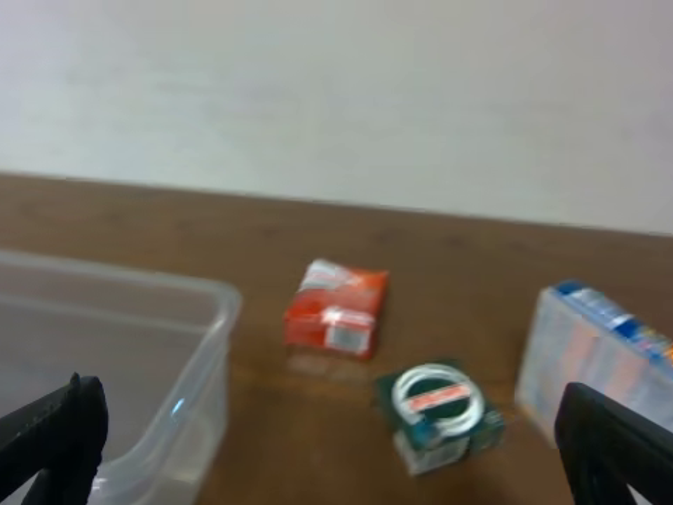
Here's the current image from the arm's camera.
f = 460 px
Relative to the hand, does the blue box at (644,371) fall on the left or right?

Right for the blue box at (644,371).

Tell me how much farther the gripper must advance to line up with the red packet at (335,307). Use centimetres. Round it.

It's 24 centimetres.

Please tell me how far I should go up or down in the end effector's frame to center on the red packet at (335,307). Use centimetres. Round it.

It's 12 centimetres down in the gripper's frame.

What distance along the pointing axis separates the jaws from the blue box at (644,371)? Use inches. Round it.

4 inches in the pointing direction.

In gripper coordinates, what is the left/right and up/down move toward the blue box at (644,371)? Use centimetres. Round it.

Move 16 centimetres right and 8 centimetres down.

